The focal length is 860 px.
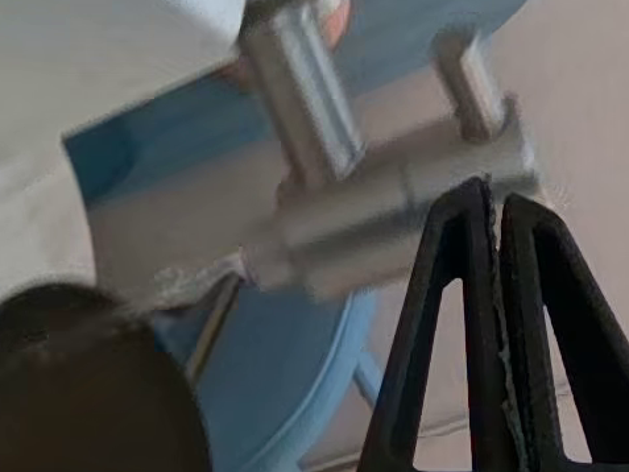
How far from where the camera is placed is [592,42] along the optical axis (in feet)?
3.60

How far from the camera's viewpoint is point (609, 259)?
1.19 m

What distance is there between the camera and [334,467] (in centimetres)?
136.1

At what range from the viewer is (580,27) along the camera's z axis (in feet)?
3.59

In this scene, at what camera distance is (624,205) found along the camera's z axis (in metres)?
1.16

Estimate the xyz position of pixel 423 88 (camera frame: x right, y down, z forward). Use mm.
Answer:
(151, -200, 1163)

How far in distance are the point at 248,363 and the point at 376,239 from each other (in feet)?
2.32

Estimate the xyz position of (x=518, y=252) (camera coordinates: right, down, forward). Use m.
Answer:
(0.028, 0.002, 0.115)

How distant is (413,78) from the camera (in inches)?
45.59

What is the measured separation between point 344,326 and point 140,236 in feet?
2.20

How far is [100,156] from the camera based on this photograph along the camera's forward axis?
1.31 m

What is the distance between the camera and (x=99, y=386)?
0.753 feet

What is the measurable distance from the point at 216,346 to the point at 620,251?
59.8cm

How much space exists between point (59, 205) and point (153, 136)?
791 mm

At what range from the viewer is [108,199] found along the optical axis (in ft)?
4.50

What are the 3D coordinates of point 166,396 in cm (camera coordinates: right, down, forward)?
(-3.8, 4.2, 23.1)
